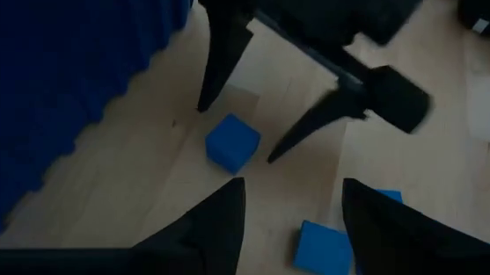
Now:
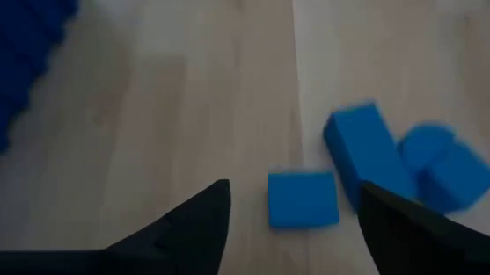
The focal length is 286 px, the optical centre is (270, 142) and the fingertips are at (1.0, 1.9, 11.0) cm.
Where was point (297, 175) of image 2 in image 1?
[322, 226]
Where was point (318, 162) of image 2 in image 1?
[337, 223]
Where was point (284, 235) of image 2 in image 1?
out of view
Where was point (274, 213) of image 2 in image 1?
[299, 256]
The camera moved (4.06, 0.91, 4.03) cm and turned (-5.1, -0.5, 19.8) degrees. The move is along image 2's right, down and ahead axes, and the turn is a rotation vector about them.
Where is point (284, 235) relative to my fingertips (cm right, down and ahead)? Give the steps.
In image 1: out of view, so can't triangulate
Depth by eye ≈ 17.2 cm
Right of the camera = (x - centre x) × depth / focal length = (284 - 270) × 17.2 / 286 = 0.8 cm
Down from the camera = (y - centre y) × depth / focal length = (235 - 142) × 17.2 / 286 = 5.6 cm
From the fingertips = (right, down, depth) - fingertips = (0.8, 5.6, 17.2) - (1.0, 1.9, 11.0) = (-0.2, 3.7, 6.2) cm
Between the fingers? no
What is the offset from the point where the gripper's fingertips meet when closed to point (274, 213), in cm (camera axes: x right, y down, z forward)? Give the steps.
In image 1: (299, 256)
Lens distortion: small
Without the rotation = (299, 256) rotated by (5.1, 0.5, -19.8) degrees = (332, 212)
Disparity in x = 332 - 274 = 58 px
Pixels from centre = 332 - 270 = 62 px
Depth = (focal length × move right - pixels from centre × move ahead) / disparity = (286 × 4.06 - 62 × 4.03) / 58 = (1161.16 - 249.86) / 58 = 911.3 / 58 = 15.7 cm
Right of the camera = (x - centre x) × depth / focal length = (274 - 270) × 15.7 / 286 = 0.2 cm
Down from the camera = (y - centre y) × depth / focal length = (213 - 142) × 15.7 / 286 = 3.9 cm
From the fingertips = (right, down, depth) - fingertips = (0.2, 3.9, 15.7) - (1.0, 1.9, 11.0) = (-0.8, 2.0, 4.7) cm
Between the fingers? no
